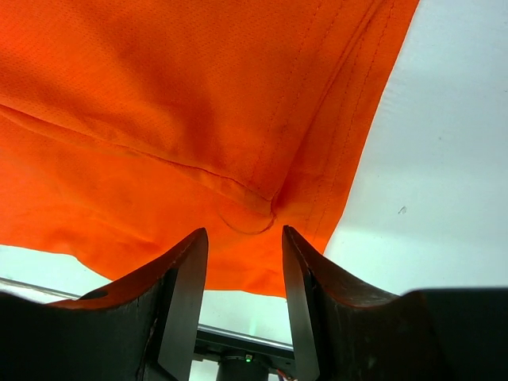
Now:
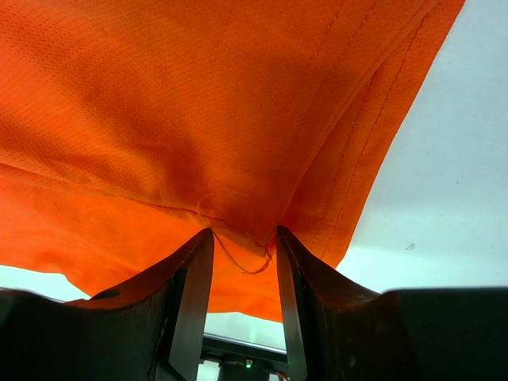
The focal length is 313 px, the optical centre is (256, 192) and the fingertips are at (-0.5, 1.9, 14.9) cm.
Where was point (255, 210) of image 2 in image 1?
[262, 167]
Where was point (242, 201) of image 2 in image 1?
[250, 159]
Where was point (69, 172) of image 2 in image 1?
[98, 127]
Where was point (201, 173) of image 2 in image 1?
[215, 132]
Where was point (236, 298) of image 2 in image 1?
[238, 274]
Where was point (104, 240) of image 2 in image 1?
[118, 209]
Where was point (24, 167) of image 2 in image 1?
[58, 123]
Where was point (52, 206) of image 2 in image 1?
[73, 173]
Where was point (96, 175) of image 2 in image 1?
[122, 131]
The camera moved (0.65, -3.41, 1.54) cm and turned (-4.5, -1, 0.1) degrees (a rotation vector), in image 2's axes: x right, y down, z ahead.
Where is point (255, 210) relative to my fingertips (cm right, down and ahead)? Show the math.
In image 1: (262, 167)
Lens distortion: small
Corrected for the turn = (262, 167) rotated by (4.5, 1, -0.1) degrees = (267, 142)
Shift in y = 142 - 210 = -68 px
Pixels from centre = 142 - 192 = -50 px
Depth = (focal length * move down - pixels from centre * move ahead) / shift = (313 * (-3.41) - (-50) * 1.54) / (-68) = (-1067.33 - (-77)) / (-68) = -990.33 / (-68) = 14.6 cm
Right of the camera = (x - centre x) * depth / focal length = (255 - 256) * 14.6 / 313 = 0.0 cm
Down from the camera = (y - centre y) * depth / focal length = (210 - 192) * 14.6 / 313 = 0.8 cm
From the fingertips = (right, down, depth) - fingertips = (0.0, 0.8, 14.6) - (-0.5, 1.9, 14.9) = (0.5, -1.1, -0.3) cm
Would the fingertips close on that exact spot? maybe
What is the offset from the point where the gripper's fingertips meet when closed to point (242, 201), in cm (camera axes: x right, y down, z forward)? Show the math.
In image 1: (250, 159)
Lens distortion: small
Corrected for the turn = (250, 159) rotated by (4.5, 1, -0.1) degrees = (255, 134)
Shift in y = 134 - 201 = -67 px
Pixels from centre = 134 - 192 = -58 px
Depth = (focal length * move down - pixels from centre * move ahead) / shift = (313 * (-3.41) - (-58) * 1.54) / (-67) = (-1067.33 - (-89.32)) / (-67) = -978.01 / (-67) = 14.6 cm
Right of the camera = (x - centre x) * depth / focal length = (242 - 256) * 14.6 / 313 = -0.7 cm
Down from the camera = (y - centre y) * depth / focal length = (201 - 192) * 14.6 / 313 = 0.4 cm
From the fingertips = (right, down, depth) - fingertips = (-0.7, 0.4, 14.6) - (-0.5, 1.9, 14.9) = (-0.2, -1.5, -0.3) cm
Would the fingertips close on that exact spot? maybe
